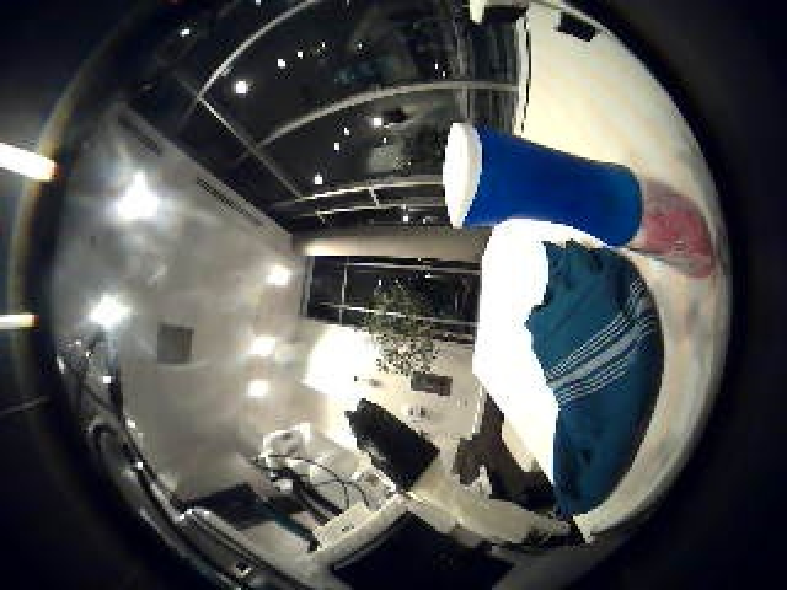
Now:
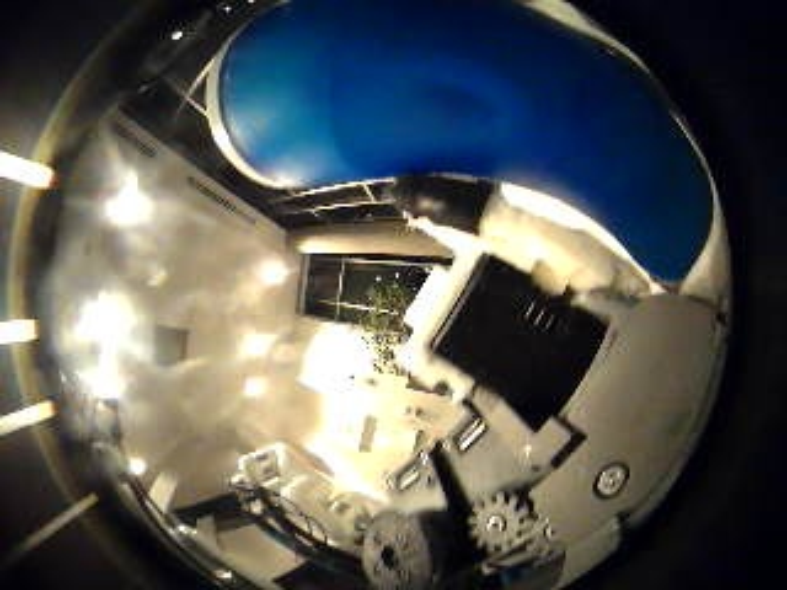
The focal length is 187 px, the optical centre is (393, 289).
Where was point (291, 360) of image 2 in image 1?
[295, 360]
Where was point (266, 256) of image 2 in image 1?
[270, 258]
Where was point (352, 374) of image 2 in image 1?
[356, 375]
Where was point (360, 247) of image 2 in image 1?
[362, 249]
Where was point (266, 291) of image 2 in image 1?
[270, 292]
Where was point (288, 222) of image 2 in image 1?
[290, 225]
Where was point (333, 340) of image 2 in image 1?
[338, 340]
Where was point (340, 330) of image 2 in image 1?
[343, 331]
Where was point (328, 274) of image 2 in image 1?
[329, 277]
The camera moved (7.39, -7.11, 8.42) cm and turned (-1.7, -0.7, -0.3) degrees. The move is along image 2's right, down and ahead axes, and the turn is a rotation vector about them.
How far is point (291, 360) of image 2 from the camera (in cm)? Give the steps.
Match in image 1: (295, 360)
Lens distortion: too large to triangulate
Estimated depth ≈ 327.4 cm
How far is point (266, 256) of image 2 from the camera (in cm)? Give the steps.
Match in image 1: (270, 258)
Lens distortion: too large to triangulate
Estimated depth ≈ 275.1 cm
